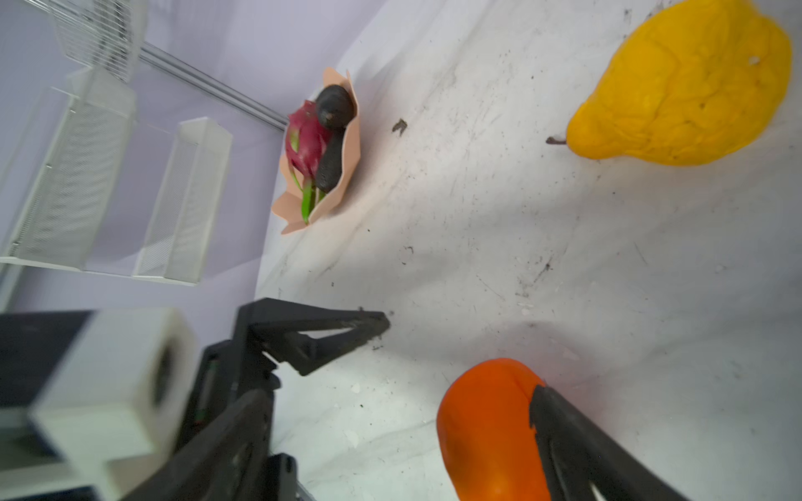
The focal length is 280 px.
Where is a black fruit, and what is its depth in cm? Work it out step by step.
Pixel: (335, 105)
Endpoints: (317, 109), (353, 104)
Size in the image = sqrt((353 - 317)**2 + (109 - 104)**2) = 36 px
Actual size ~ 4.9 cm
Depth = focal length * actual size / size in the image = 280 * 4.9 / 36 = 38.1 cm
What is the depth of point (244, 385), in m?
0.147
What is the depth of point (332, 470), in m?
0.324
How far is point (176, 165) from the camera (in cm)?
63.1
